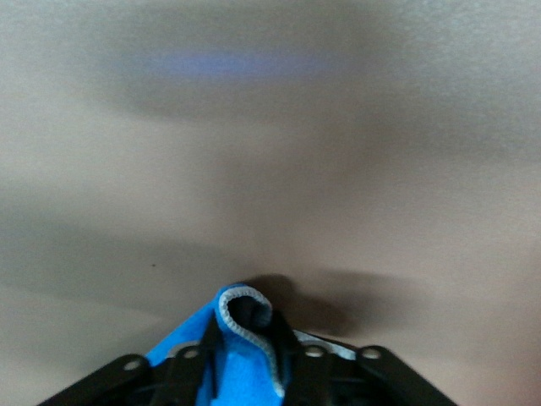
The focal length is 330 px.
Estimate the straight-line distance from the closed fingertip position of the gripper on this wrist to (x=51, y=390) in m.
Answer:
0.163

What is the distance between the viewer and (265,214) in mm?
127

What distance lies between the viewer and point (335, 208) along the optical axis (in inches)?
4.76

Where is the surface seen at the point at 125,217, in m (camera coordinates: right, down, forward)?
(-0.063, 0.006, 0.139)

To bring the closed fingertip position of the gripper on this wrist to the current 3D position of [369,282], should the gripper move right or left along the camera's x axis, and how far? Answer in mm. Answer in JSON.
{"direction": "right", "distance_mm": 51}

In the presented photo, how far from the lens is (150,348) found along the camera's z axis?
180mm

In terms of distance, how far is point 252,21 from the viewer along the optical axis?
96 mm

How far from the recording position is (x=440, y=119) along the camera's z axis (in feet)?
0.330

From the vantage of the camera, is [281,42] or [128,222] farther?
[128,222]

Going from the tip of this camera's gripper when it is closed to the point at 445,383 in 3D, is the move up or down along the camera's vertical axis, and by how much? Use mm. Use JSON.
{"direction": "down", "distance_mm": 26}

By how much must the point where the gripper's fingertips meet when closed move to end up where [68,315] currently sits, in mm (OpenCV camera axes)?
(-101, 1, 14)

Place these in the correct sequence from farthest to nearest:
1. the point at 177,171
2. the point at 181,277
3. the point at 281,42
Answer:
the point at 181,277 > the point at 177,171 > the point at 281,42

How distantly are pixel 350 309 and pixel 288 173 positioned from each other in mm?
69

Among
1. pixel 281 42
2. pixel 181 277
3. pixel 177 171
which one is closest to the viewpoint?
pixel 281 42

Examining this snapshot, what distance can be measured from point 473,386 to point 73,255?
7.85 inches

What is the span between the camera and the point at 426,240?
4.77 inches

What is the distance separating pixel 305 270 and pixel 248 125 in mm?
64

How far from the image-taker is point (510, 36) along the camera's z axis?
88 mm

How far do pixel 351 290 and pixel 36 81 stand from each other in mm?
144

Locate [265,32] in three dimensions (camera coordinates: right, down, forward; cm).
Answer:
(-0.2, -5.1, 9.7)

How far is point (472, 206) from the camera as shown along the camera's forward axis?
0.112 meters

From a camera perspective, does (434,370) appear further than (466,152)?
Yes

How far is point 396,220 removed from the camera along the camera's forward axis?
119 millimetres

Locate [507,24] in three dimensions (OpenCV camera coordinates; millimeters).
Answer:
(63, -48, 87)

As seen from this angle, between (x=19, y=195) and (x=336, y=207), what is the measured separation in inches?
5.42

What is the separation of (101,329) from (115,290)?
0.035 metres

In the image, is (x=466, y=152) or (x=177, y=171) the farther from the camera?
(x=177, y=171)
